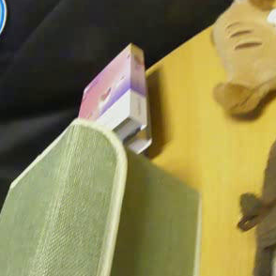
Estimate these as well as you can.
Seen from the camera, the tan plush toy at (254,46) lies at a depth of 34 centimeters.
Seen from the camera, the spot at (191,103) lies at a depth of 52 centimeters.
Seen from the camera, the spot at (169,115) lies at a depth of 55 centimeters.
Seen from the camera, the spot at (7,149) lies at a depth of 105 centimeters.
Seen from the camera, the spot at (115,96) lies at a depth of 49 centimeters.
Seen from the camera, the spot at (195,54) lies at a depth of 60 centimeters.
